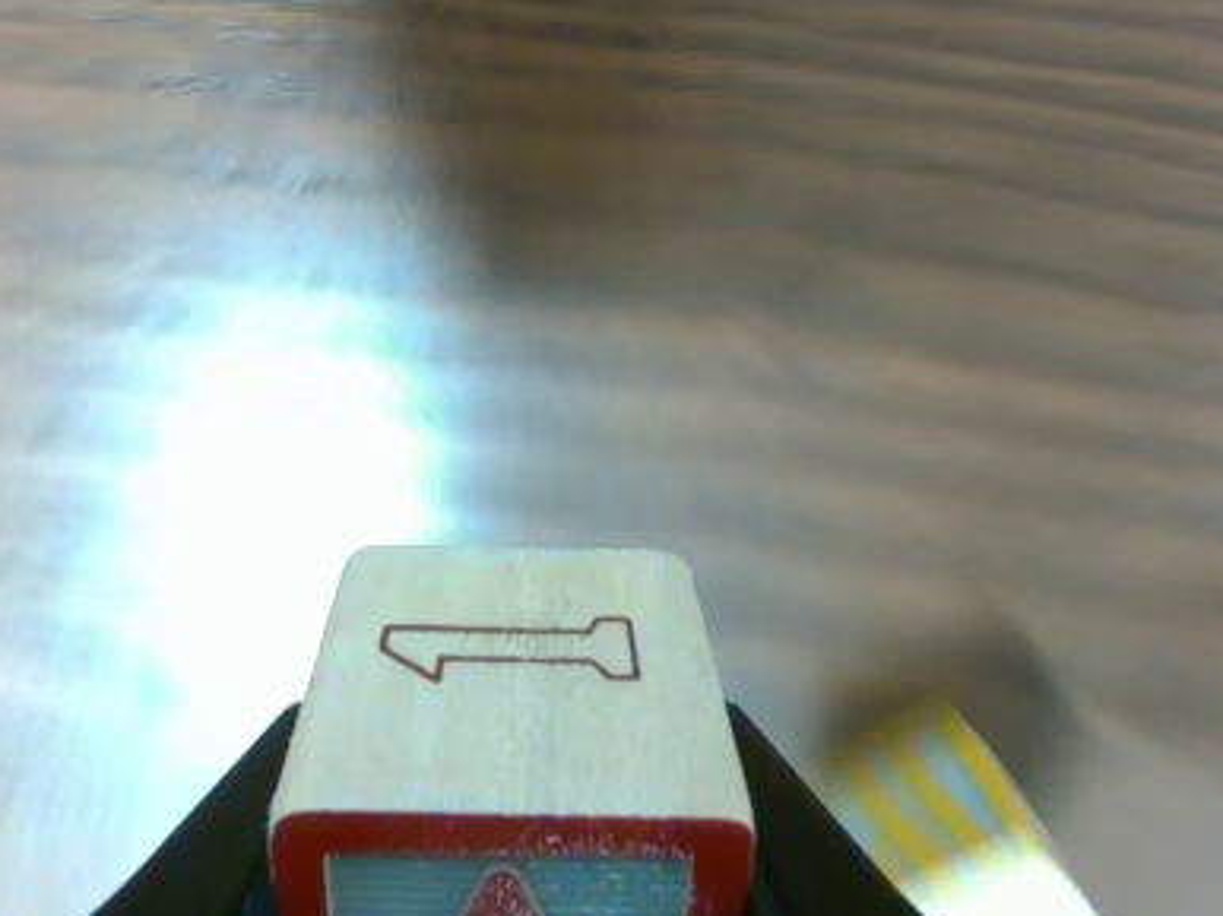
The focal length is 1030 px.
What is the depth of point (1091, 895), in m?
0.195
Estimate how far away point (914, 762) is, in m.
0.167
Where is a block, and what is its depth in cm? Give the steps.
Pixel: (511, 822)
Endpoints: (289, 754), (733, 754)
Span in the image = 733 - 289 = 444 px
Actual span ≈ 3.0 cm
Distance = focal length × actual span / span in the image = 1030 × 3.0 / 444 = 7.0 cm
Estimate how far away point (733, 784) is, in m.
0.067
